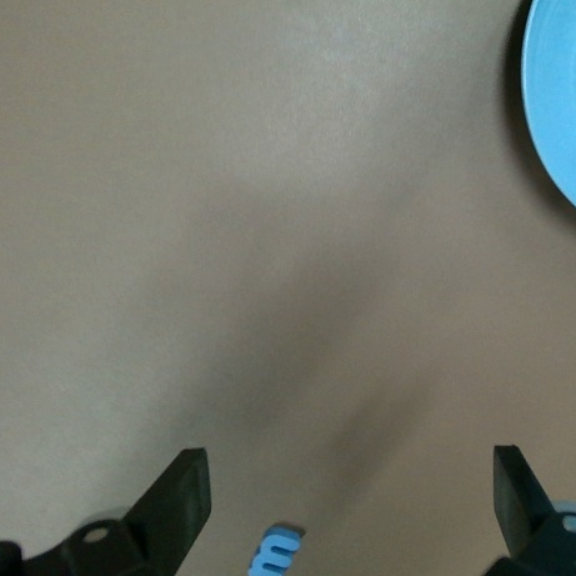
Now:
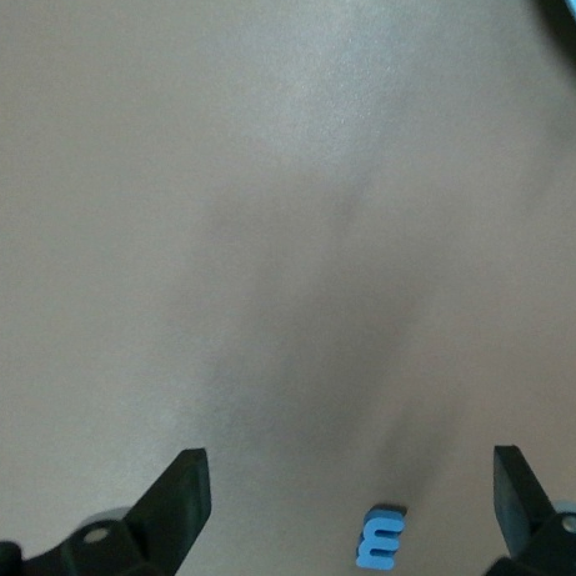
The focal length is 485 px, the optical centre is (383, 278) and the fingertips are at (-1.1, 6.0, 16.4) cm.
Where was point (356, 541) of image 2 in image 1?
[253, 553]
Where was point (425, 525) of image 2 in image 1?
[325, 545]
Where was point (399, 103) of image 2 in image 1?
[371, 175]
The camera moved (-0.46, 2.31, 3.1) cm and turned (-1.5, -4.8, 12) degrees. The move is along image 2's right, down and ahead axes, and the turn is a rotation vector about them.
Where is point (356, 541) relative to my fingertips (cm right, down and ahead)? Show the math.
Same point in image 1: (253, 553)
Lens distortion: small
With the camera's turn undone = (253, 553) rotated by (1.5, 4.8, -12) degrees = (354, 549)
Disparity in y = 549 - 541 = 8 px, too small to triangulate
Estimated depth ≈ 30.1 cm
Right of the camera ≈ -1.7 cm
Down from the camera ≈ 16.5 cm
From the fingertips = (right, down, depth) - fingertips = (-1.7, 16.5, 30.1) - (-1.1, 6.0, 16.4) = (-0.6, 10.5, 13.7) cm
Between the fingers? no
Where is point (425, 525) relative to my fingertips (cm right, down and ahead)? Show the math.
Same point in image 1: (325, 545)
Lens distortion: small
With the camera's turn undone = (325, 545) rotated by (1.5, 4.8, -12) degrees = (421, 530)
Disparity in y = 530 - 525 = 5 px, too small to triangulate
Estimated depth ≈ 30.3 cm
Right of the camera ≈ 2.6 cm
Down from the camera ≈ 15.6 cm
From the fingertips = (right, down, depth) - fingertips = (2.6, 15.6, 30.3) - (-1.1, 6.0, 16.4) = (3.7, 9.6, 13.9) cm
Between the fingers? no
